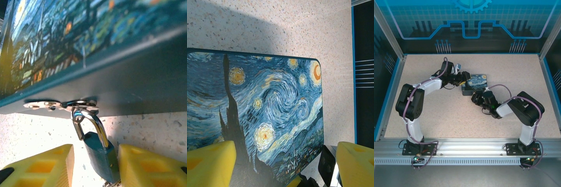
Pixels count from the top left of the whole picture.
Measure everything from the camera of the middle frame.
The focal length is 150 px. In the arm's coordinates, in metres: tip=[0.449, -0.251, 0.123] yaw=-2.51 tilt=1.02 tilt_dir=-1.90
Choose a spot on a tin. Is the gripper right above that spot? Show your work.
Tin: pixel (260, 93)
Spot straight below the gripper: (250, 139)
Gap right in the image ≈ 0.008 m
Gap up in the image ≈ 0.035 m
Image right, in the arm's axes = (cos(yaw), sin(yaw)) = (cos(-2.51), sin(-2.51)) = (-0.807, -0.590)
Image up, in the arm's axes = (-sin(yaw), cos(yaw)) = (0.590, -0.807)
Move = gap right × image right + gap up × image up = 0.008 × (-0.807, -0.590) + 0.035 × (0.590, -0.807) = (0.014, -0.033) m
Goal = tip + move = (0.449, -0.251) + (0.014, -0.033) = (0.463, -0.284) m
Length of the move = √(0.014² + (-0.033)²) = 0.036 m
Lined up (within 0.02 m)? 0.036 ≥ 0.02, so no
